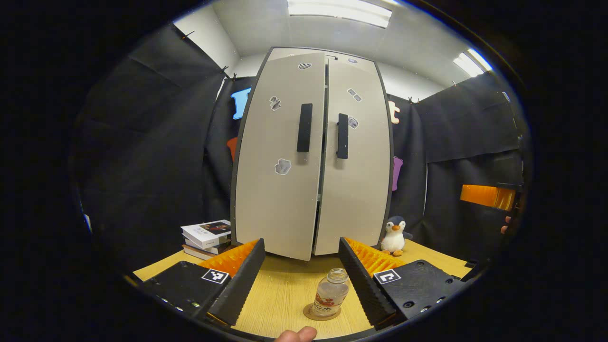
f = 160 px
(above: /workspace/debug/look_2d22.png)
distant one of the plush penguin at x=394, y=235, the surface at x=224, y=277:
plush penguin at x=394, y=235
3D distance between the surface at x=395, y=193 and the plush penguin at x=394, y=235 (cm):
56
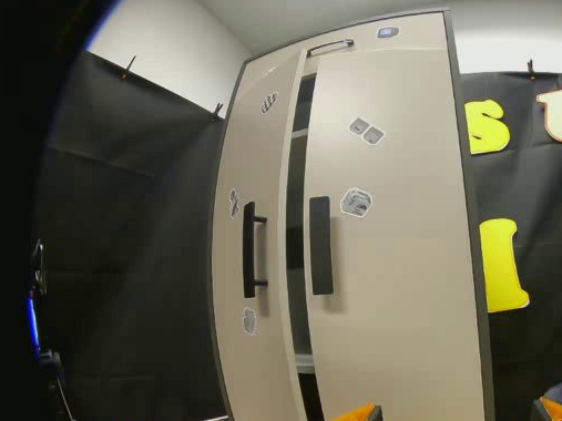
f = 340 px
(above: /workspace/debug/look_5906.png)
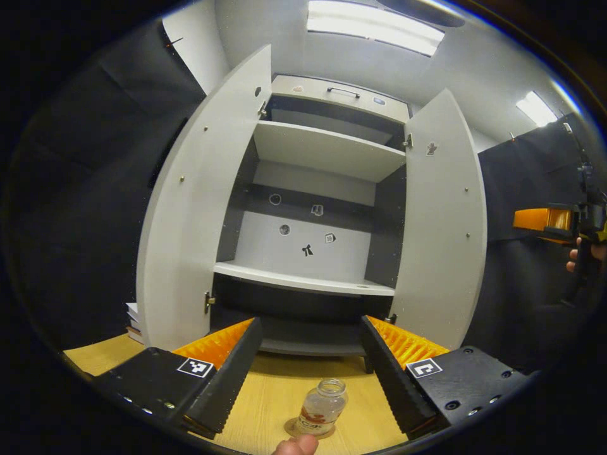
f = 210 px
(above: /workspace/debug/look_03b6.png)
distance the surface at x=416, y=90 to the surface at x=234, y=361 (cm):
237
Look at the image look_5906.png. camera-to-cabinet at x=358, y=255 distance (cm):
37
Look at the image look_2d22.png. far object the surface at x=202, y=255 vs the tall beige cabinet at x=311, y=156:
surface at x=202, y=255
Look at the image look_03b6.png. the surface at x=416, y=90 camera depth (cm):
134
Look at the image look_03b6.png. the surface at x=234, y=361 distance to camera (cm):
8
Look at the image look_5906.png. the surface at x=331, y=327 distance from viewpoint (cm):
35
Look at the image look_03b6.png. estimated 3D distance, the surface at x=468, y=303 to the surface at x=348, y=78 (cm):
219
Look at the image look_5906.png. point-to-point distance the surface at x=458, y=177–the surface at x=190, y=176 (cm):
106
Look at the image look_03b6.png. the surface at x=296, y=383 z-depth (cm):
40
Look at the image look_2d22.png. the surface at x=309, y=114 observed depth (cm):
37
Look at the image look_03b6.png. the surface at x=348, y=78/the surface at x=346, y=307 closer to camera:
surface at x=346, y=307
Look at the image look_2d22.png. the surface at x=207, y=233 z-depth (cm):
52
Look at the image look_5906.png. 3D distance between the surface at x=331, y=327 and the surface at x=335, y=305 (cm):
3
